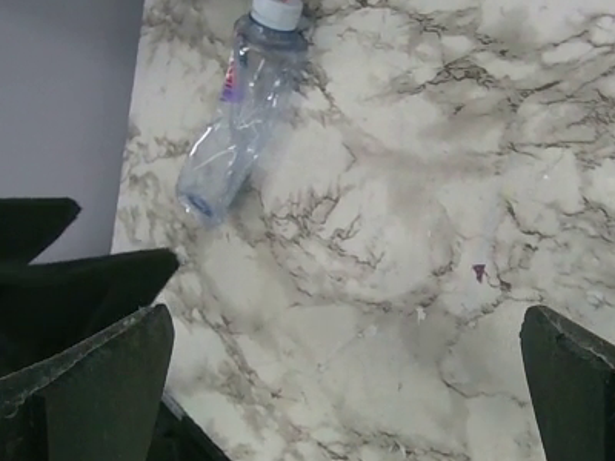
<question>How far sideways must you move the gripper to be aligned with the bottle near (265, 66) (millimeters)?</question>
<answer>left: 63</answer>
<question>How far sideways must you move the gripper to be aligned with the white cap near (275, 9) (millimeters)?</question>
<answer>left: 52</answer>
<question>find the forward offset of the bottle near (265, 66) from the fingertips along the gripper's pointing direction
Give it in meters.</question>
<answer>0.281</answer>
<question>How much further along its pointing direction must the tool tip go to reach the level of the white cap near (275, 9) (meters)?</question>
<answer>0.283</answer>
